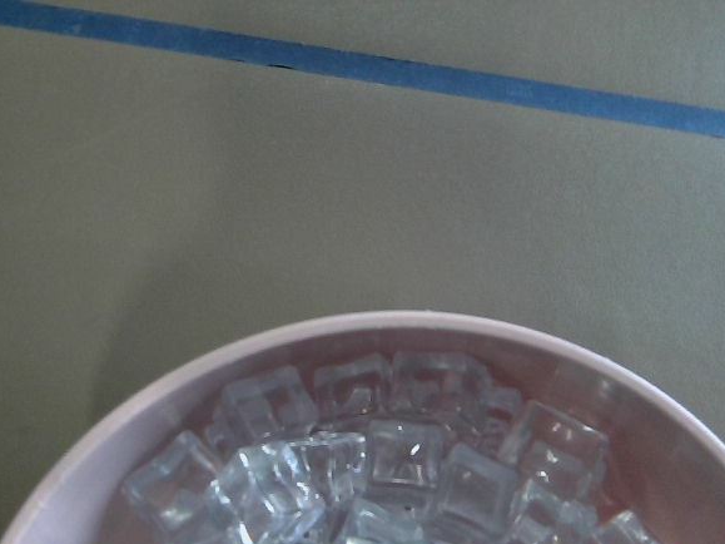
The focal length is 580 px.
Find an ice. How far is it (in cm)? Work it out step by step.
Location: (555, 450)
Opposite edges: (512, 427), (603, 477)
Size in the image = √((603 - 512)² + (477 - 427)²) = 104 px
True size ≈ 3.0 cm
Depth = focal length · true size / size in the image = 580 · 3.0 / 104 = 16.7 cm
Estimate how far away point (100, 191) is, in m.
0.22
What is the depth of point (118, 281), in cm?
22.1
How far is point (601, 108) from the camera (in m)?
0.22
